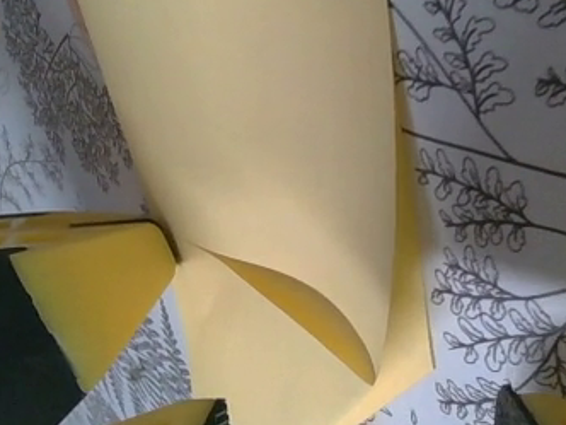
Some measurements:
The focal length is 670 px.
the spot at pixel [271, 255] vs the paper seen at [234, 19] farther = the spot at pixel [271, 255]
range to the spot at pixel [29, 261] = 14.9 centimetres
estimated depth of the spot at pixel [98, 277] = 16.0 centimetres
more distant: the spot at pixel [490, 195] or the spot at pixel [411, 364] = the spot at pixel [411, 364]
distance camera to the spot at pixel [370, 91] = 9.7 centimetres
